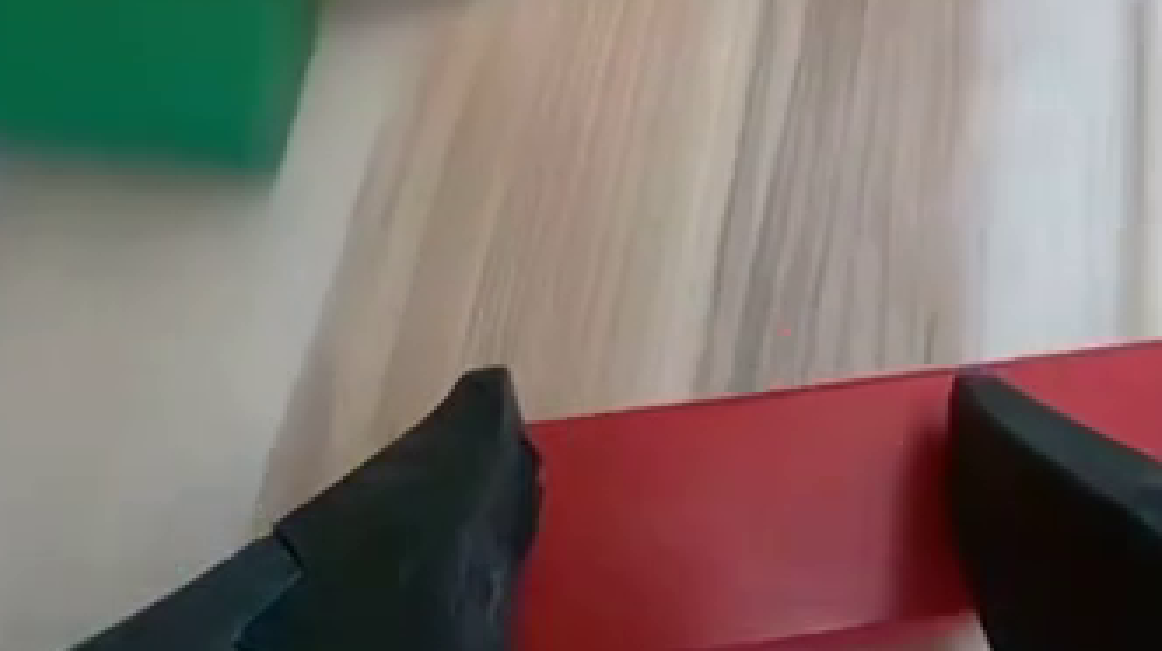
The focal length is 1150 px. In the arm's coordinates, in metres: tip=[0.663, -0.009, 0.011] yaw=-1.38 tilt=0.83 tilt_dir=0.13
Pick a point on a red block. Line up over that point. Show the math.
Red block: at (736, 519)
Where the gripper would land: (748, 441)
Gap right in the image ≈ -0.002 m
Gap up in the image ≈ -0.008 m
Image right, in the arm's axes = (cos(yaw), sin(yaw)) = (cos(-1.38), sin(-1.38)) = (0.190, -0.982)
Image up, in the arm's axes = (-sin(yaw), cos(yaw)) = (0.982, 0.190)
Move = gap right × image right + gap up × image up = -0.002 × (0.190, -0.982) + (-0.008) × (0.982, 0.190) = (-0.008, 0.000) m
Goal = tip + move = (0.663, -0.009) + (-0.008, 0.000) = (0.655, -0.009) m
Length of the move = √((-0.008)² + 0.000²) = 0.008 m
Lined up before moving (within 0.02 m)? 0.008 < 0.02, so yes
